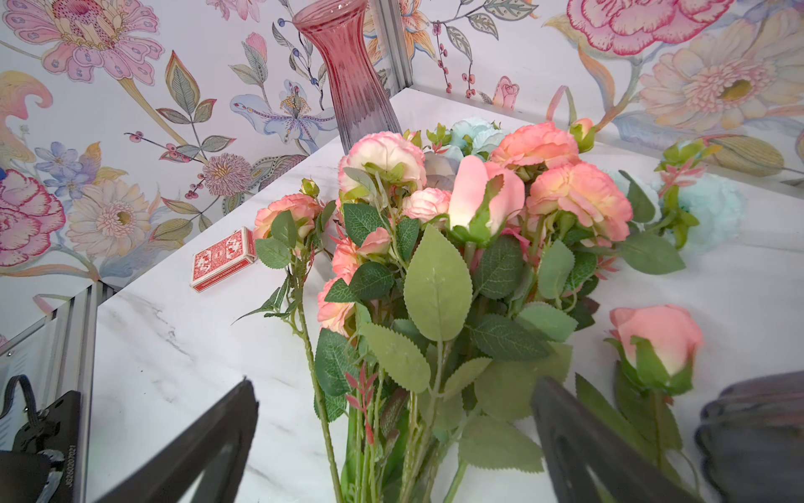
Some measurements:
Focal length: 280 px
Query: Estimate the straight-line distance from the gripper tips to the coral rose at (537, 143).
[1] 10.3 centimetres
[2] 22.6 centimetres
Result: [2]
Query: Tell me the sideways distance I'd have to cover to line up with the red card box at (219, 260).
[1] left: 26.4 centimetres
[2] right: 26.4 centimetres
Result: [1]
Query: vertical distance from gripper axis to the vase (tool frame)?
[1] down: 15.4 centimetres
[2] up: 15.4 centimetres
Result: [2]
